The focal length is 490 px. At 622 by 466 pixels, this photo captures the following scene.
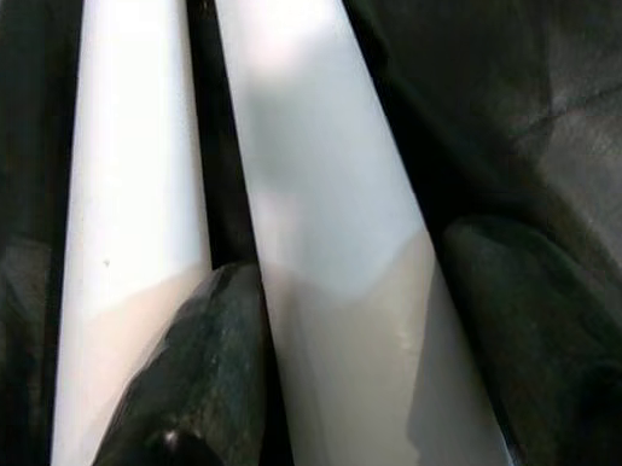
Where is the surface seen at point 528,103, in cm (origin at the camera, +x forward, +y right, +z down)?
(9.9, 4.5, -2.7)

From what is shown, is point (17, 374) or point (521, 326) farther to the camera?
point (17, 374)

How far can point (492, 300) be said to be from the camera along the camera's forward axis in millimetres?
76

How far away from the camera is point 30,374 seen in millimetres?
107

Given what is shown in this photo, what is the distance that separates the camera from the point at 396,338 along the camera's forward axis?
3.29 inches

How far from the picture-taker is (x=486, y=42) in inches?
4.18

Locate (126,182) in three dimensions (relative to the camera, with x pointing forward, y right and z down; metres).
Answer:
(0.108, -0.041, -0.011)

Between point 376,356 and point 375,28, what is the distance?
88 millimetres

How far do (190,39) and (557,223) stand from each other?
11.0 centimetres

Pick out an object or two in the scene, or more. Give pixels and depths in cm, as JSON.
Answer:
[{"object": "outer loose leg", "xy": [335, 213], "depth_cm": 9.8}]

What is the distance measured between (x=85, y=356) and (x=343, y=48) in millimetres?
88

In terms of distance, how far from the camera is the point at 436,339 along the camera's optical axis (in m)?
0.084

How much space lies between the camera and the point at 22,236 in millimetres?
118

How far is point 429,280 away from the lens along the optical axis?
0.089 meters

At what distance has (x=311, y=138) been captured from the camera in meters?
0.107

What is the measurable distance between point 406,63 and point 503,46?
25 millimetres

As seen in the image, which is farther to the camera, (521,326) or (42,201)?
(42,201)
